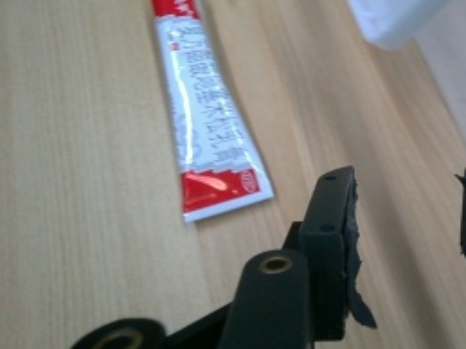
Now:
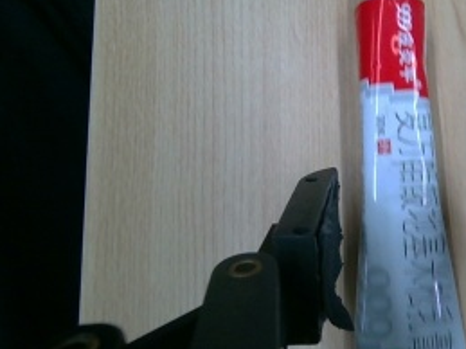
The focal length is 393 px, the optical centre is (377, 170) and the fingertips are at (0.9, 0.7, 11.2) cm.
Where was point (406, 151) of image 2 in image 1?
[188, 46]
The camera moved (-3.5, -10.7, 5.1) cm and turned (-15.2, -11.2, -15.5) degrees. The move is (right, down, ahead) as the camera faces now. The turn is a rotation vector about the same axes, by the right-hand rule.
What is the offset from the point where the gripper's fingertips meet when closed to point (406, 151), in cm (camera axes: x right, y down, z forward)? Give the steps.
Same point in image 1: (188, 46)
Lens distortion: small
Corrected for the turn = (188, 46) rotated by (15.2, 11.2, 15.5) degrees = (312, -110)
Disparity in y = -110 − 151 = -261 px
Pixels from centre = -110 − 170 = -280 px
Depth = (focal length × move down − pixels from centre × move ahead) ÷ disparity = (393 × (-10.7) − (-280) × 5.1) ÷ (-261) = (-4205.1 − (-1428)) ÷ (-261) = -2777.1 ÷ (-261) = 10.6 cm
Right of the camera = (x − centre x) × depth ÷ focal length = (406 − 377) × 10.6 ÷ 393 = 0.8 cm
Down from the camera = (y − centre y) × depth ÷ focal length = (151 − 170) × 10.6 ÷ 393 = -0.5 cm
Offset = (right, down, depth) − fingertips = (0.8, -0.5, 10.6) − (0.9, 0.7, 11.2) = (-0.1, -1.2, -0.6) cm
Between the fingers? maybe
